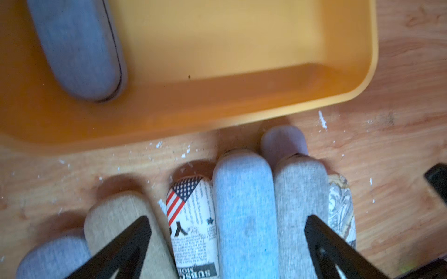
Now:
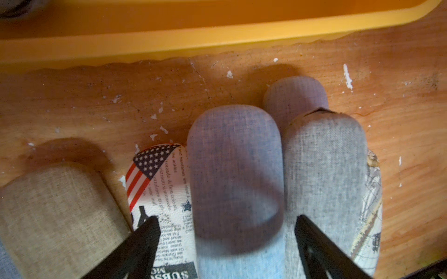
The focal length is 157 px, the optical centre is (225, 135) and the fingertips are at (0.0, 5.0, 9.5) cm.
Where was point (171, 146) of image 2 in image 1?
[198, 178]
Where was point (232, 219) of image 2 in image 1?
[243, 228]
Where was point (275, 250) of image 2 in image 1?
[271, 249]
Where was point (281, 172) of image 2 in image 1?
[273, 196]
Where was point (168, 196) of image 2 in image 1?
[197, 214]
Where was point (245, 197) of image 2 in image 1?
[250, 213]
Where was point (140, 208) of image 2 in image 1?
[177, 223]
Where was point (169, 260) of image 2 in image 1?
[196, 262]
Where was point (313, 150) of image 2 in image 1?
[292, 182]
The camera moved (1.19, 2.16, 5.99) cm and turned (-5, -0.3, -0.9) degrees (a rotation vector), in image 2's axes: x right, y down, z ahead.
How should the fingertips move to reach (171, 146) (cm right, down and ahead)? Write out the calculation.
Match in image 1: (198, 178)
Lens distortion: small
With the camera's turn undone = (198, 178) rotated by (5, 0.3, 0.9) degrees = (199, 163)
Parallax in x = 199 - 171 = 28 px
Pixels from centre = 199 - 225 = -26 px
Depth = (focal length * move right - pixels from centre * move ahead) / parallax = (157 * 1.19 - (-26) * 5.99) / 28 = (186.83 - (-155.74)) / 28 = 342.57 / 28 = 12.2 cm
Right of the camera = (x - centre x) * depth / focal length = (171 - 225) * 12.2 / 157 = -4.2 cm
Down from the camera = (y - centre y) * depth / focal length = (146 - 135) * 12.2 / 157 = 0.9 cm
From the fingertips = (right, down, depth) - fingertips = (-4.2, 0.9, 12.2) - (0.0, 5.0, 9.5) = (-4.2, -4.1, 2.7) cm
Between the fingers? no
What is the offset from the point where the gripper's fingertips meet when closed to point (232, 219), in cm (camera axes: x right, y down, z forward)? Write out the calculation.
Match in image 1: (243, 228)
Lens distortion: small, but non-square pixels can throw off triangulation
Depth by eye ≈ 9.4 cm
Right of the camera ≈ 0.5 cm
Down from the camera ≈ 4.7 cm
From the fingertips = (right, down, depth) - fingertips = (0.5, 4.7, 9.4) - (0.0, 5.0, 9.5) = (0.5, -0.3, -0.1) cm
Between the fingers? yes
